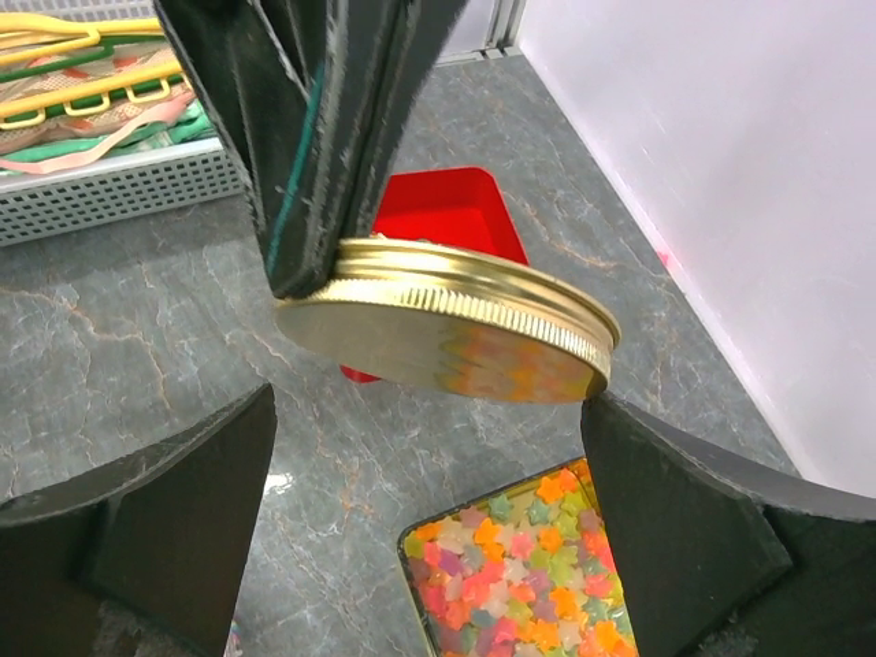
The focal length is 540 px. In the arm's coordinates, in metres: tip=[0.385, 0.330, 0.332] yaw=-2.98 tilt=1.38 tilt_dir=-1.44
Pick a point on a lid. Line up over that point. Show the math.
Lid: at (445, 322)
Spot straight below the gripper: (428, 404)
Offset right in the image ≈ -0.006 m (as if seen from straight overhead; perspective puts the point's pixel right of the landing spot)
Offset up in the image ≈ -0.006 m (as if seen from straight overhead; perspective puts the point's pixel above the landing spot)
Image right, in the arm's axes = (cos(yaw), sin(yaw)) = (cos(-2.98), sin(-2.98)) = (-0.987, -0.161)
Image up, in the arm's axes = (-sin(yaw), cos(yaw)) = (0.161, -0.987)
Move = offset right × image right + offset up × image up = -0.006 × (-0.987, -0.161) + (-0.006) × (0.161, -0.987) = (0.005, 0.007) m
Goal = tip + move = (0.385, 0.330) + (0.005, 0.007) = (0.390, 0.337) m
Length of the move = √(0.005² + 0.007²) = 0.009 m
Lined up to begin with (within 0.02 m)? 0.009 < 0.02, so yes
